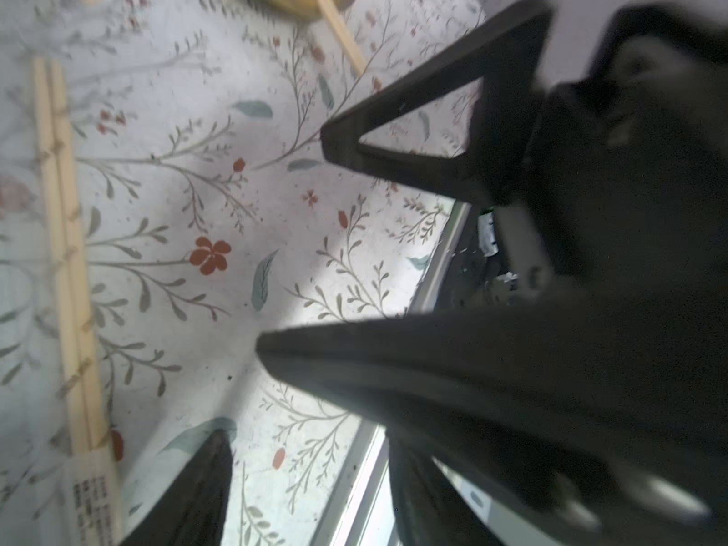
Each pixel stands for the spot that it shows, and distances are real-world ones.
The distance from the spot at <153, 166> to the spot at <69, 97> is thirty-six millimetres.
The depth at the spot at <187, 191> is one hundred twenty-eight millimetres.
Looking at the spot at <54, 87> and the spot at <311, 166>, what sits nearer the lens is the spot at <54, 87>.
